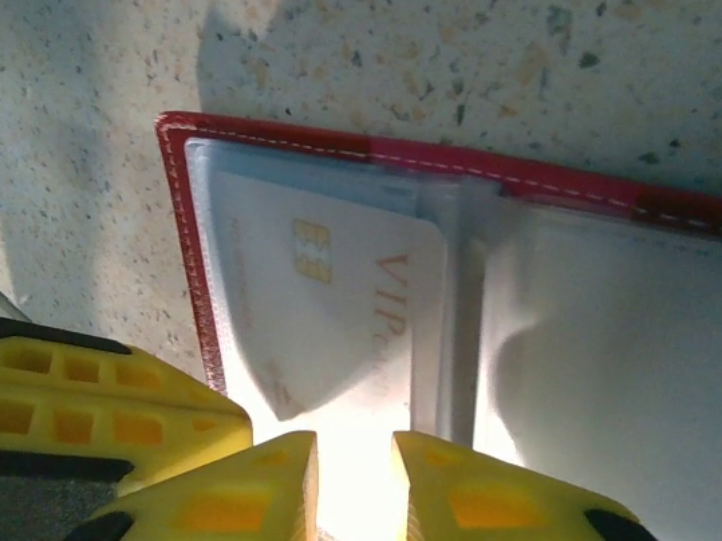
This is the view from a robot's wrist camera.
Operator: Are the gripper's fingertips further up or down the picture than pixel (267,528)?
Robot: Up
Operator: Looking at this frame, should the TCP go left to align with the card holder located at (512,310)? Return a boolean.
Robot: False
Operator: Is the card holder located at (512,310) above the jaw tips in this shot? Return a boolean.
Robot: True
